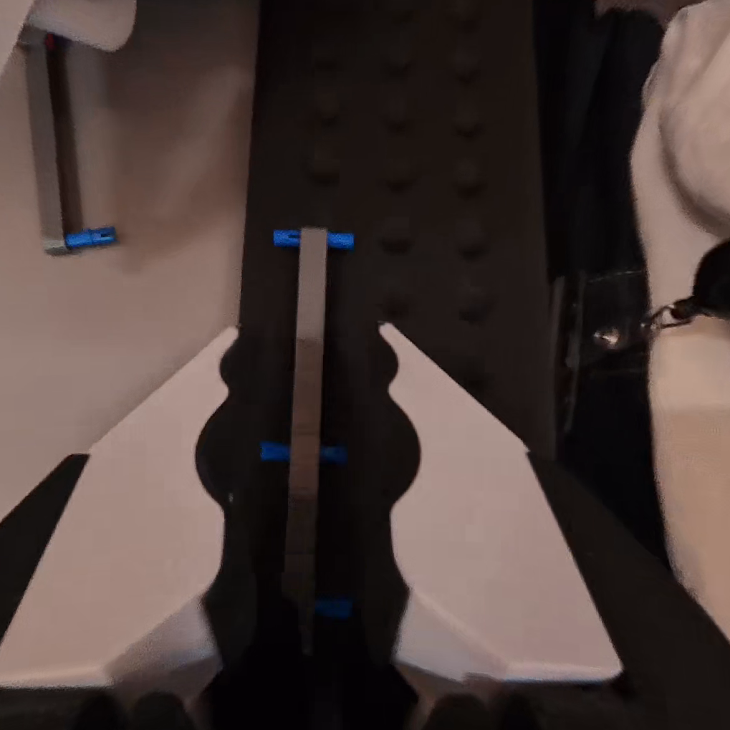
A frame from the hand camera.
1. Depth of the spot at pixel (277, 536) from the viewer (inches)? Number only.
6.2
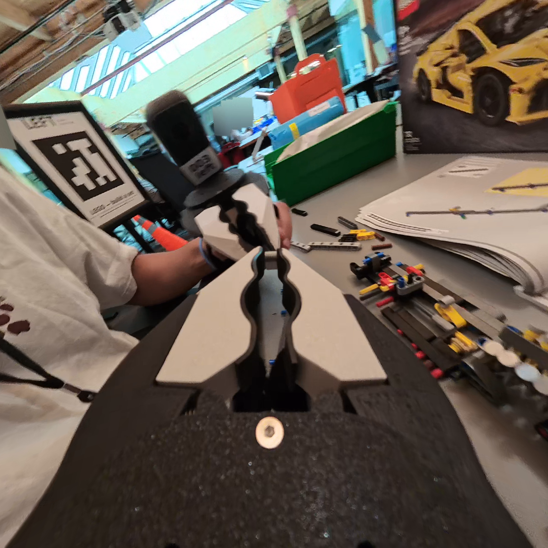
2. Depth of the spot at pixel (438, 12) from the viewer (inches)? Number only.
13.0
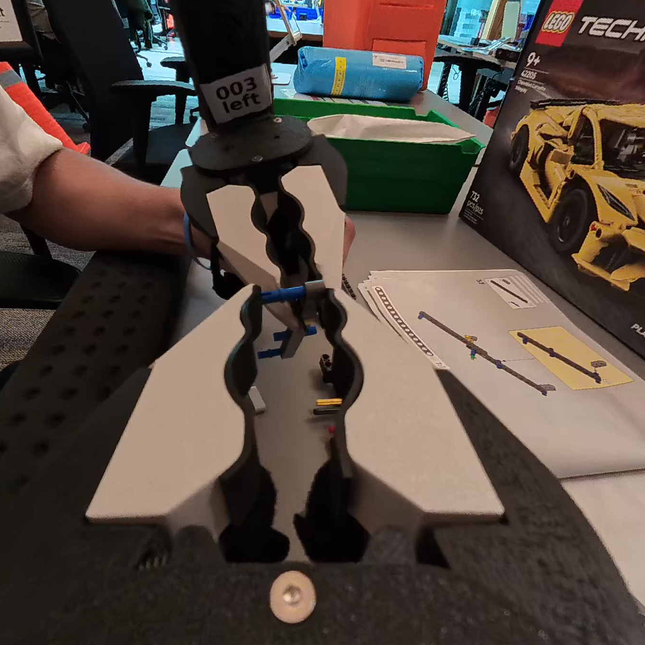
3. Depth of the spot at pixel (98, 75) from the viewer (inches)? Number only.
43.6
